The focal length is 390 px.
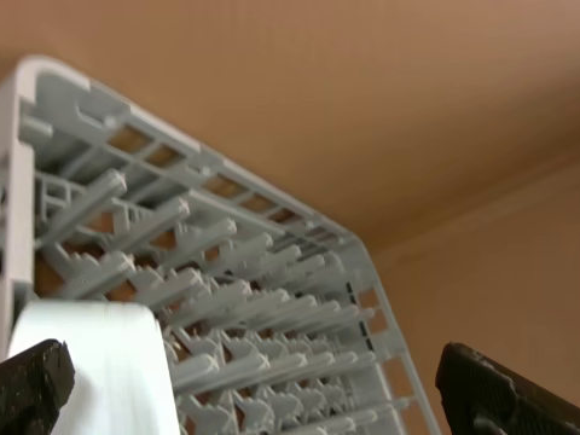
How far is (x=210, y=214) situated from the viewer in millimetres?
369

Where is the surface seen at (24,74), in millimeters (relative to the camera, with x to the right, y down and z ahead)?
(-134, -72, 184)

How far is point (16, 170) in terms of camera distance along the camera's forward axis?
6.10 inches

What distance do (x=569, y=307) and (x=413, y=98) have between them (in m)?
0.40

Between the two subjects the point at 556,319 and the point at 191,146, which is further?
the point at 556,319

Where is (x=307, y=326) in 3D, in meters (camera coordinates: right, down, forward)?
(0.020, 0.132, 0.476)

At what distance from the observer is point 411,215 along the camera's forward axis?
607mm

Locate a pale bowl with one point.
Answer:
(99, 361)

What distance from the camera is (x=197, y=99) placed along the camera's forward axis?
271mm

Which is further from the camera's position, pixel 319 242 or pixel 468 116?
pixel 319 242

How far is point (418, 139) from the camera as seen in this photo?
415mm

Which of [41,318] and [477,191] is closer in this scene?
[41,318]

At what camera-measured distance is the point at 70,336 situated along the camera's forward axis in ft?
0.45

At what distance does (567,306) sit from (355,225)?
295 mm

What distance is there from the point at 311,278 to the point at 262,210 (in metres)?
0.15

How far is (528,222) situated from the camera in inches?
23.71

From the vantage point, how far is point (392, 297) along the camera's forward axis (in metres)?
0.67

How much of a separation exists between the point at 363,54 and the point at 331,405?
367 millimetres
